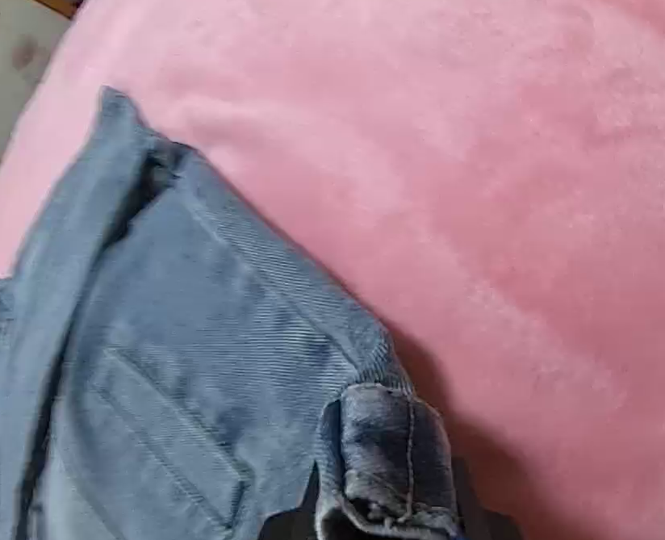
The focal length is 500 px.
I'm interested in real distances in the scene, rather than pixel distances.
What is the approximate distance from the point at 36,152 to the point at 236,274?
720 mm

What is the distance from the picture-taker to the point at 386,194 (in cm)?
15.6

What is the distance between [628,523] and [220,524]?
0.429 feet

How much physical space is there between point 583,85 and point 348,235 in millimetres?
88

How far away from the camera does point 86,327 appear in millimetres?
264

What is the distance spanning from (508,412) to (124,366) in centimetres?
18.0

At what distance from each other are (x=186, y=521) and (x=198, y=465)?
0.078ft

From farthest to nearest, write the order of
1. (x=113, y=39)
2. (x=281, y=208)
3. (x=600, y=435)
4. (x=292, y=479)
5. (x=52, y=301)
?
(x=113, y=39) > (x=52, y=301) > (x=281, y=208) > (x=292, y=479) > (x=600, y=435)

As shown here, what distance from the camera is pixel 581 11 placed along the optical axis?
133 mm

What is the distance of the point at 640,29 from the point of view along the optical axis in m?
0.120

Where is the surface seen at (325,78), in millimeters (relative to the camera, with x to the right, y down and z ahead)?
(-4, -82, 200)

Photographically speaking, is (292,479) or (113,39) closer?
(292,479)

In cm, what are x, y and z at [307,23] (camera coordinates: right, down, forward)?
(-1.5, -12.5, 22.8)

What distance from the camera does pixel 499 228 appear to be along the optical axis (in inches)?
5.09

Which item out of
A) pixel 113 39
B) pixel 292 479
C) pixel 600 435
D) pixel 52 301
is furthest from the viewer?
pixel 113 39

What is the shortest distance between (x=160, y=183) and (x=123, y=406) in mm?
137

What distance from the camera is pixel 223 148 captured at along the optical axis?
0.777 ft

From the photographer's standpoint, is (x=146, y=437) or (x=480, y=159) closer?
(x=480, y=159)

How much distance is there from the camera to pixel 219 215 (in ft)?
0.667

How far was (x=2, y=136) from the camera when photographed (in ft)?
5.915

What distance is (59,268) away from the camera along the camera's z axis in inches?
14.60

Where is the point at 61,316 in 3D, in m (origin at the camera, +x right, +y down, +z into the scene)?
(-0.195, 0.026, 0.315)

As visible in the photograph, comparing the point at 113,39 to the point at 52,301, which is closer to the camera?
the point at 52,301
